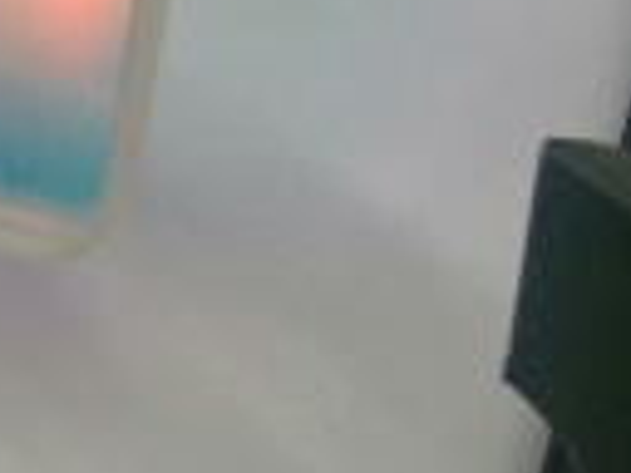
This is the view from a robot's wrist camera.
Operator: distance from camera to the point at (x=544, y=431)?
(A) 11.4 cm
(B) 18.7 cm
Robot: (B)
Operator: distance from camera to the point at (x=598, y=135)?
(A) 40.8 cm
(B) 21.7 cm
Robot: (B)
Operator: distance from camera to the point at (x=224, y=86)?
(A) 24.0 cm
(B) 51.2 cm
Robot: (A)
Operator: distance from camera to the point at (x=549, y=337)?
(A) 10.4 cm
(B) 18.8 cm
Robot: (A)
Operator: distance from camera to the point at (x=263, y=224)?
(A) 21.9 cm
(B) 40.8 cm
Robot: (A)
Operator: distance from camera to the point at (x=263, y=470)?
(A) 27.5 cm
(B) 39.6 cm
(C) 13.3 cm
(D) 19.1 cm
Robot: (D)
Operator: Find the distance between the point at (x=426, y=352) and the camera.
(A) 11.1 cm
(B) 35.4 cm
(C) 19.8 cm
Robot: (C)
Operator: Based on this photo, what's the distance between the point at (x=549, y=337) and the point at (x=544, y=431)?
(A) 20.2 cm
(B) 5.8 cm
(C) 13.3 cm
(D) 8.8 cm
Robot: (D)
